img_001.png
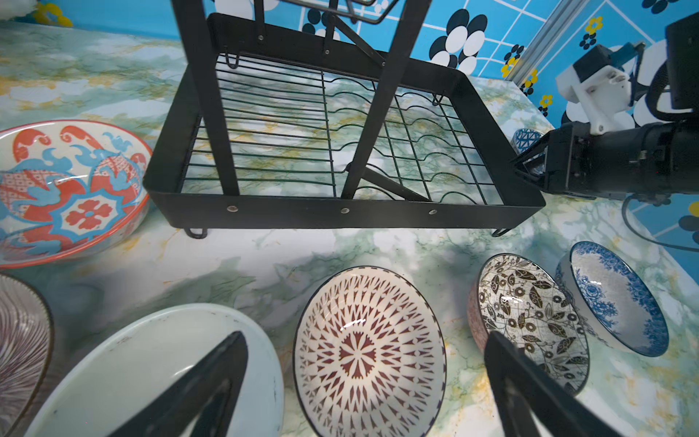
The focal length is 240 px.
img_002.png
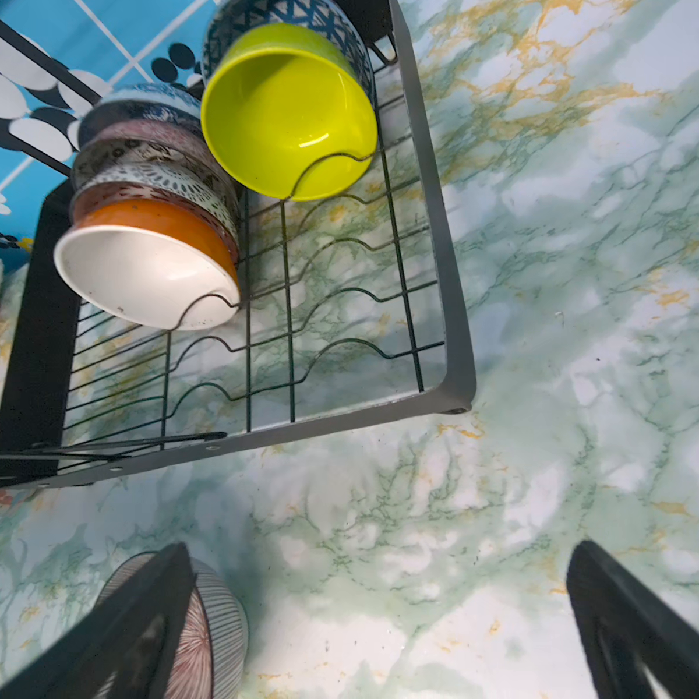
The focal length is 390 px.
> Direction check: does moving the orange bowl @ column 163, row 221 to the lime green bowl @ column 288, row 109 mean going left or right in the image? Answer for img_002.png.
right
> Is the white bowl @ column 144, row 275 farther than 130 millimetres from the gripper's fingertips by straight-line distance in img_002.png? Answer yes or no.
yes
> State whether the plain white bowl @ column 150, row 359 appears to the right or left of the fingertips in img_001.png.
left
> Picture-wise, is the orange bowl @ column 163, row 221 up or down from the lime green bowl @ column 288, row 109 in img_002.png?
down
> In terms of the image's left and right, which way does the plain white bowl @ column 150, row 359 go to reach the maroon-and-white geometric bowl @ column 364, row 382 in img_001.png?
right
